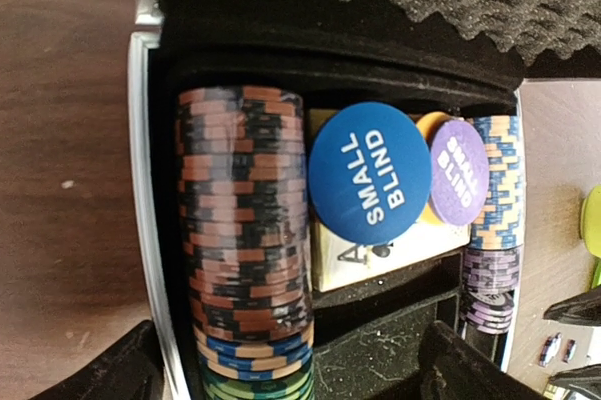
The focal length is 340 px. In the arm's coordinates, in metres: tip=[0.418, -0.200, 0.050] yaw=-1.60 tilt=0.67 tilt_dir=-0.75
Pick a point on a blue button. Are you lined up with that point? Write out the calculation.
Blue button: pixel (368, 164)
Spot straight below the gripper: (292, 344)
Offset right in the image ≈ 0.027 m
Offset up in the image ≈ 0.056 m
Image right, in the arm's axes = (cos(yaw), sin(yaw)) = (cos(-1.60), sin(-1.60)) = (-0.029, -1.000)
Image up, in the arm's axes = (-sin(yaw), cos(yaw)) = (1.000, -0.029)
Move = offset right * image right + offset up * image up = 0.027 * (-0.029, -1.000) + 0.056 * (1.000, -0.029) = (0.055, -0.029) m
Goal = tip + move = (0.418, -0.200) + (0.055, -0.029) = (0.473, -0.229) m
Distance to move = sqrt(0.055^2 + (-0.029)^2) = 0.062 m
Lined up (within 0.02 m)? 0.062 >= 0.02, so no
